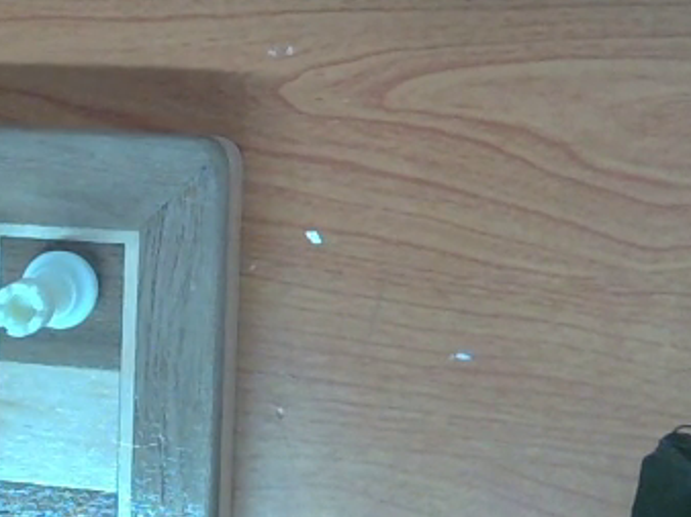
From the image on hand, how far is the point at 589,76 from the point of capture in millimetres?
199

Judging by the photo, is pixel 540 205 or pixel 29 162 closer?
pixel 29 162

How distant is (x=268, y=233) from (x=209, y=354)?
3.7cm

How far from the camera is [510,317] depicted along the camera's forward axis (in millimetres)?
208

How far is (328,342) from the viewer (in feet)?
0.69

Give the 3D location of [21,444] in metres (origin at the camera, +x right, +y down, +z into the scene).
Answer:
(-0.078, 0.045, 0.188)

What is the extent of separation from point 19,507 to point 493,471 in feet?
0.39

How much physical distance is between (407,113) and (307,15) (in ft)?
0.12

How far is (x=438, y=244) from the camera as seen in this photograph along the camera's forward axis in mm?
205

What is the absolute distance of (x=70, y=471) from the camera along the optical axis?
18.9 cm

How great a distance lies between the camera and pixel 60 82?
20.0cm

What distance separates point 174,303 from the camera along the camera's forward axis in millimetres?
183

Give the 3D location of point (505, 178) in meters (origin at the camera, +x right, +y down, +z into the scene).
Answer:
(0.039, -0.020, 0.203)

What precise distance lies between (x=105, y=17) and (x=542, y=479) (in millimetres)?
162

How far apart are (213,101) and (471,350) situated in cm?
9.1

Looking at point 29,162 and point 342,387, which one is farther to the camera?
point 342,387

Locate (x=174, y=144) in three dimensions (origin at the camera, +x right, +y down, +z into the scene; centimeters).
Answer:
(-3.9, -2.6, 17.8)

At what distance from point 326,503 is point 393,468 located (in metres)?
0.02

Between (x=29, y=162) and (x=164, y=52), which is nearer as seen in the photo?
(x=29, y=162)

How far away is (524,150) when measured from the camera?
0.20m

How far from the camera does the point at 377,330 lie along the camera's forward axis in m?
0.21
